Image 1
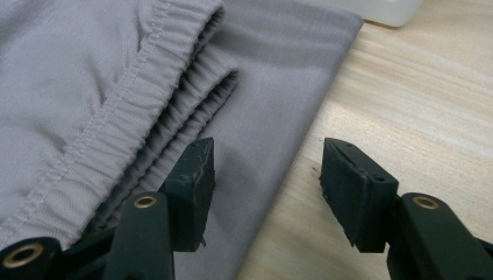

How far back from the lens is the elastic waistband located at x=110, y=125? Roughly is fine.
about 10 centimetres
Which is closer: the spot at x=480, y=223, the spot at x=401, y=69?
the spot at x=480, y=223
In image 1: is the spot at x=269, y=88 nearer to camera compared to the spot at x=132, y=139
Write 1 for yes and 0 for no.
0
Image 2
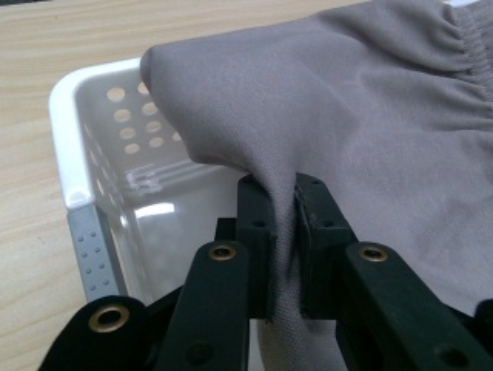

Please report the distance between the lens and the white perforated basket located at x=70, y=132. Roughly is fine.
about 14 centimetres
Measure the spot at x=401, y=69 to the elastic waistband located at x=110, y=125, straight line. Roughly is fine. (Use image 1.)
about 14 centimetres
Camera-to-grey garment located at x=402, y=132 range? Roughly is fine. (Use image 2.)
about 16 centimetres
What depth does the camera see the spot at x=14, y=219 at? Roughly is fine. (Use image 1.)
about 9 centimetres
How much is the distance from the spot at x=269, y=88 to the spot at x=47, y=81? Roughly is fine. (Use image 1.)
about 11 centimetres
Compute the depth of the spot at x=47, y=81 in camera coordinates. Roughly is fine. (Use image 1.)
about 13 centimetres
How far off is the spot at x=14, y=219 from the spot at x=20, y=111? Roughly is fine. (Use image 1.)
about 6 centimetres
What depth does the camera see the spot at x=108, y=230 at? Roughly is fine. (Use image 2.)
about 13 centimetres
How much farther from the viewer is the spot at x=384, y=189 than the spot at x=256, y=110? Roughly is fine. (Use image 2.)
about 4 centimetres
